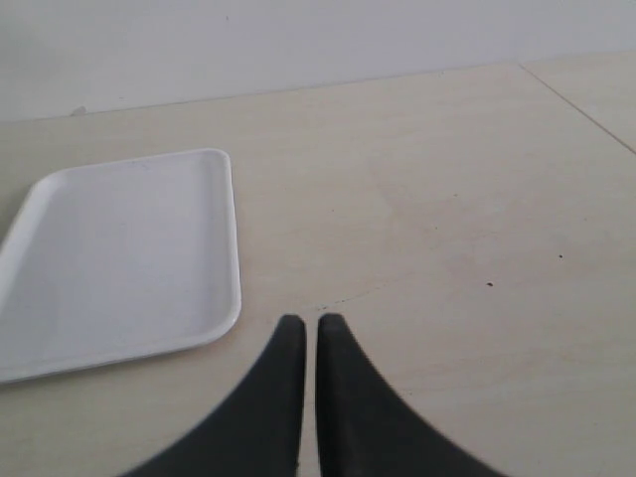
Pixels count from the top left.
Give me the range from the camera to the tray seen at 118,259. About 39.7 cm
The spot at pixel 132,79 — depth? About 62.1 cm
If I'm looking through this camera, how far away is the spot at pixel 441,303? About 33.4 cm
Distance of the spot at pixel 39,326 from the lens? About 34.3 cm
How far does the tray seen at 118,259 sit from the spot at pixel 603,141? About 46.9 cm
